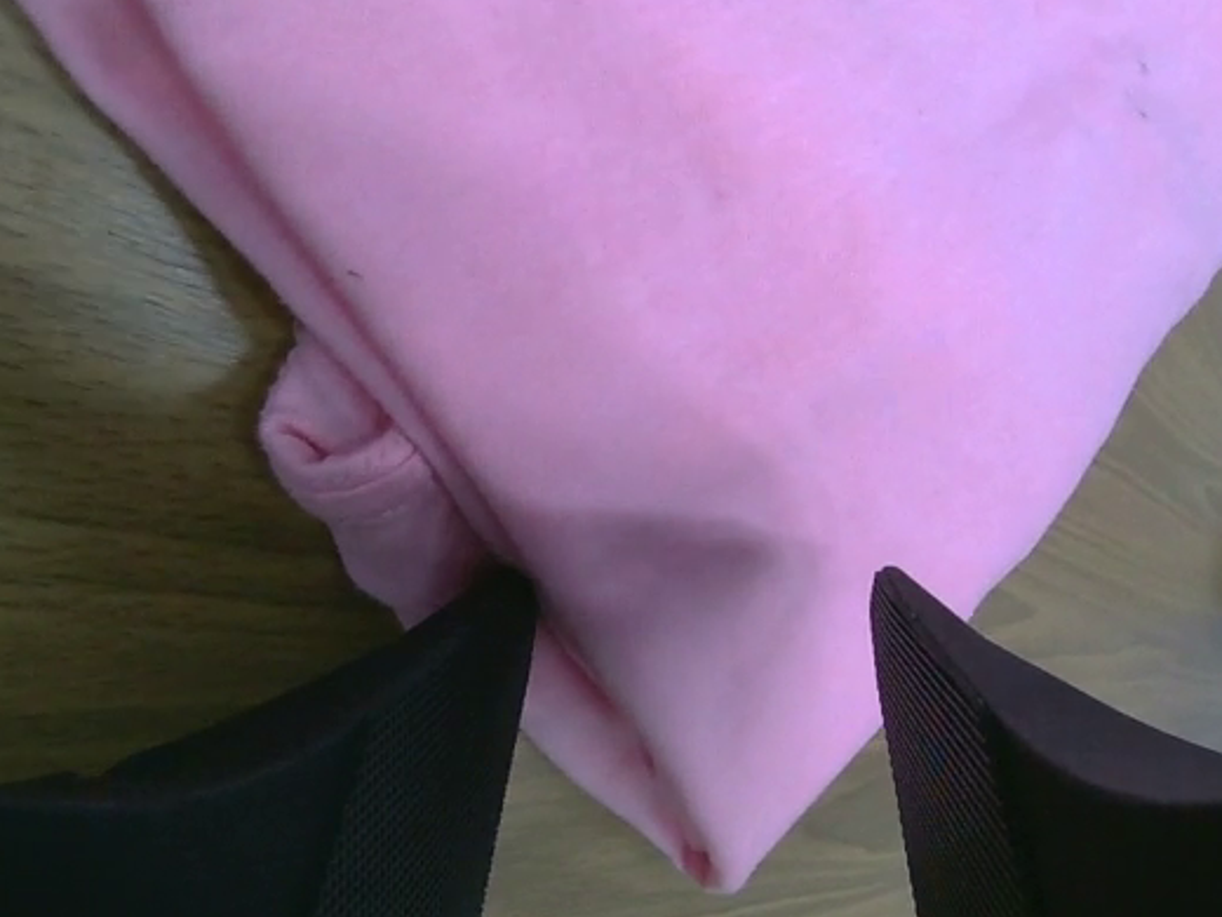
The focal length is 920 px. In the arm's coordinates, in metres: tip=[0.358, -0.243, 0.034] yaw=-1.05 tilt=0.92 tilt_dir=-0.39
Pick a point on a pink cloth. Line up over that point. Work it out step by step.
Pink cloth: pixel (736, 255)
Spot straight below the gripper: (699, 578)
Offset right in the picture ≈ 0.009 m
Offset up in the picture ≈ 0.050 m
Picture right, in the arm's axes = (cos(yaw), sin(yaw)) = (cos(-1.05), sin(-1.05)) = (0.498, -0.867)
Picture up, in the arm's axes = (-sin(yaw), cos(yaw)) = (0.867, 0.498)
Move = offset right · picture right + offset up · picture up = 0.009 · (0.498, -0.867) + 0.050 · (0.867, 0.498) = (0.048, 0.017) m
Target = tip + move = (0.358, -0.243) + (0.048, 0.017) = (0.406, -0.226) m
Length of the move = √(0.048² + 0.017²) = 0.051 m
Lined up before moving (within 0.02 m)? 0.051 ≥ 0.02, so no
